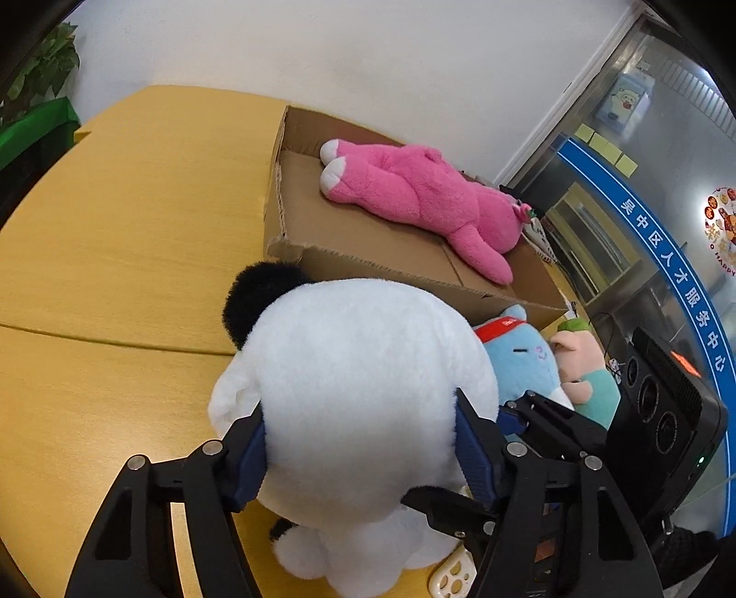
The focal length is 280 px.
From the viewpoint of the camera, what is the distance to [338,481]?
96mm

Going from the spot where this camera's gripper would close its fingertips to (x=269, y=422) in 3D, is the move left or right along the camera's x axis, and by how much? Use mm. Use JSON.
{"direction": "left", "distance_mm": 35}

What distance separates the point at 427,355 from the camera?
107 millimetres

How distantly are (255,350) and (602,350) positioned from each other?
1.01 meters

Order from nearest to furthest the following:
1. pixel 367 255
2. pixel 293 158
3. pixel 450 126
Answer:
pixel 367 255 < pixel 293 158 < pixel 450 126

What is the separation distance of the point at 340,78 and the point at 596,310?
44.00 inches

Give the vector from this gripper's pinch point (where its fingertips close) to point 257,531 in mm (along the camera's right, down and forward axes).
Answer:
(-77, 120, 19)

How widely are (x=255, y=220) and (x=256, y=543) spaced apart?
0.32 meters

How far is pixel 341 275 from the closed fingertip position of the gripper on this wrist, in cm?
8.7

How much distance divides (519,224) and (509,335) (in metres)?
0.32

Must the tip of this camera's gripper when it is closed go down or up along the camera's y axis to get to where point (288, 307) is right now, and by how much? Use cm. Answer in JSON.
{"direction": "up", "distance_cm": 3.9}

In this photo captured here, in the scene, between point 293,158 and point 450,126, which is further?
point 450,126

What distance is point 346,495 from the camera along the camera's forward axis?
0.10 m

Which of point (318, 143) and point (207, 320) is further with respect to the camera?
point (318, 143)

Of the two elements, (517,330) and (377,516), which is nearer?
(377,516)

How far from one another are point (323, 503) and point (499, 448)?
0.242ft

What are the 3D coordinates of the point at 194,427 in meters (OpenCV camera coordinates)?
(-0.117, 0.076, 0.158)

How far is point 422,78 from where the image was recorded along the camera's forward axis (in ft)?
2.05

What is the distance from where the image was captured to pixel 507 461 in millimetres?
70

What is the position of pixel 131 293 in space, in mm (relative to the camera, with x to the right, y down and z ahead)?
(-201, -20, 182)

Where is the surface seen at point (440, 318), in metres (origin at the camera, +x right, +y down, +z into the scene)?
(0.033, 0.001, 0.119)

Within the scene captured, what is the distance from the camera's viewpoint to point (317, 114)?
0.36 metres

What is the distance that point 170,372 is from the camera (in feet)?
0.56

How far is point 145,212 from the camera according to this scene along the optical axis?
9.04 inches

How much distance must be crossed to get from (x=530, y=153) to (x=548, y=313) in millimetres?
960

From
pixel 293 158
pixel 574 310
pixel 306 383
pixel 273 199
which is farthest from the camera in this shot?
pixel 574 310

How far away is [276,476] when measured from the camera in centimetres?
9.6
